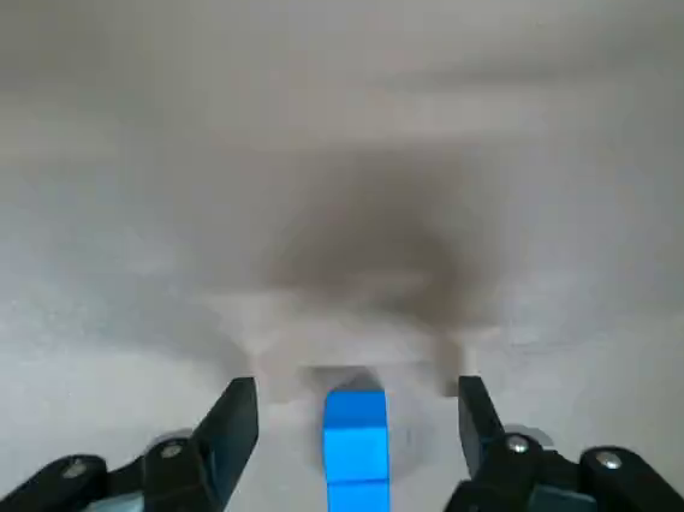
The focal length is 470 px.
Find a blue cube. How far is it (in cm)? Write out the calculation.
Position in the image: (355, 438)
Endpoints: (322, 449), (388, 449)
Span in the image = 388 - 322 = 66 px
Physical span ≈ 2.0 cm
Distance from the camera = focal length * physical span / span in the image = 470 * 2.0 / 66 = 14.2 cm
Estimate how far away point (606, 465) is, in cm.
9.3
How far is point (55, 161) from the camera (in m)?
0.138
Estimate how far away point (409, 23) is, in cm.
13.3
